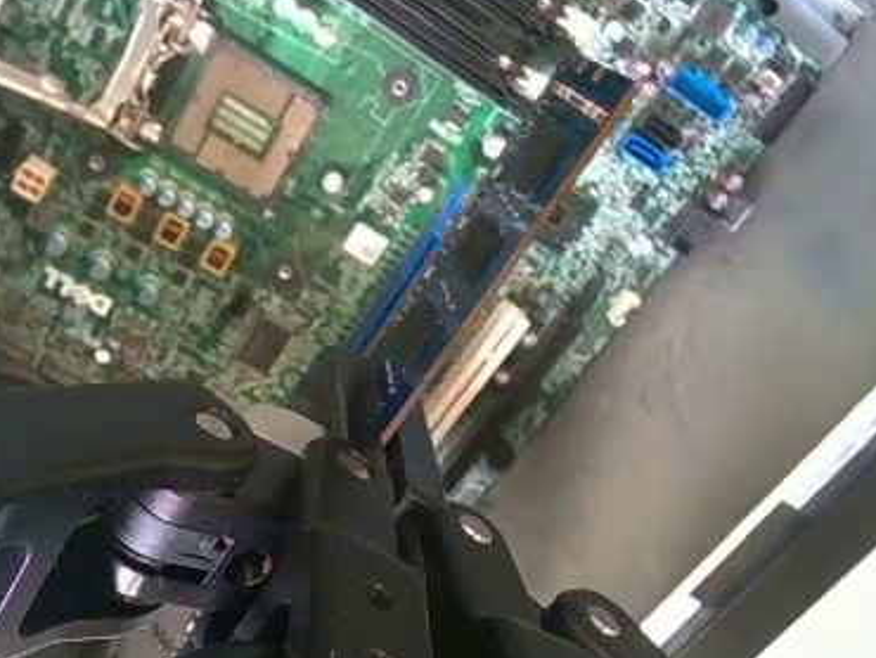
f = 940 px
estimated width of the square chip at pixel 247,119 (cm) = 4
